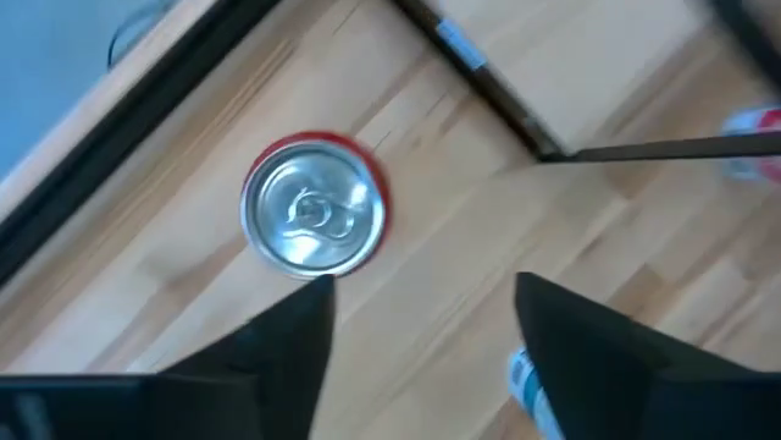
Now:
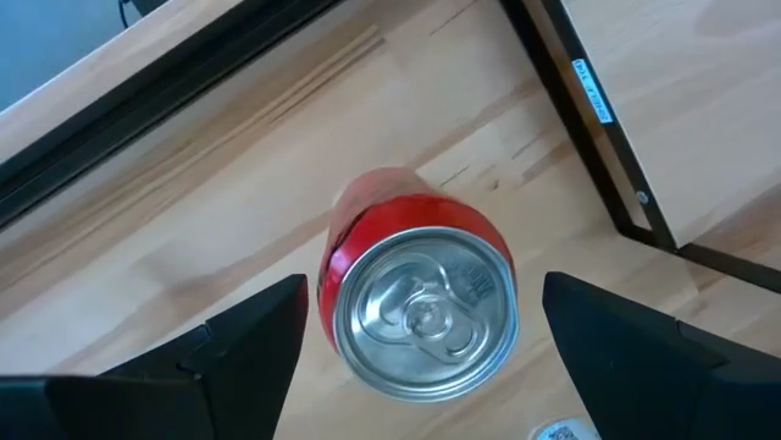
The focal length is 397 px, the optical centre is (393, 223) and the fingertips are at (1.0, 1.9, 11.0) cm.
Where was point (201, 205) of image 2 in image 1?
[180, 208]
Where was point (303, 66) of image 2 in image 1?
[239, 80]
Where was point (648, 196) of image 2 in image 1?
[534, 119]
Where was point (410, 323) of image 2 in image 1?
[300, 218]
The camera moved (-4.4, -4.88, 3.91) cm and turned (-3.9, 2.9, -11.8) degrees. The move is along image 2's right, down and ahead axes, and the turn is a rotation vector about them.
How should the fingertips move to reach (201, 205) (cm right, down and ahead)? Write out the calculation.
In image 1: (180, 208)
Lens distortion: small
With the camera's turn undone = (180, 208) rotated by (3.9, -2.9, 11.8) degrees = (162, 133)
Shift in y = 133 - 205 = -72 px
Pixels from centre = 133 - 223 = -90 px
Depth = (focal length * move down - pixels from centre * move ahead) / shift = (397 * (-4.88) - (-90) * 3.91) / (-72) = (-1937.36 - (-351.9)) / (-72) = -1585.46 / (-72) = 22.0 cm
Right of the camera = (x - centre x) * depth / focal length = (201 - 393) * 22.0 / 397 = -10.6 cm
Down from the camera = (y - centre y) * depth / focal length = (205 - 223) * 22.0 / 397 = -1.0 cm
Offset = (right, down, depth) - fingertips = (-10.6, -1.0, 22.0) - (1.0, 1.9, 11.0) = (-11.6, -2.9, 11.0) cm
Between the fingers? no
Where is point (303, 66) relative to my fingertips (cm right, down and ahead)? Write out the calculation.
In image 1: (239, 80)
Lens distortion: small
With the camera's turn undone = (239, 80) rotated by (3.9, -2.9, 11.8) degrees = (248, 13)
Shift in x = 248 - 303 = -55 px
Pixels from centre = 248 - 393 = -145 px
Depth = (focal length * move right - pixels from centre * move ahead) / shift = (397 * (-4.4) - (-145) * 3.91) / (-55) = (-1746.8 - (-566.95)) / (-55) = -1179.85 / (-55) = 21.5 cm
Right of the camera = (x - centre x) * depth / focal length = (303 - 393) * 21.5 / 397 = -4.9 cm
Down from the camera = (y - centre y) * depth / focal length = (66 - 223) * 21.5 / 397 = -8.5 cm
Offset = (right, down, depth) - fingertips = (-4.9, -8.5, 21.5) - (1.0, 1.9, 11.0) = (-5.9, -10.4, 10.5) cm
Between the fingers? no
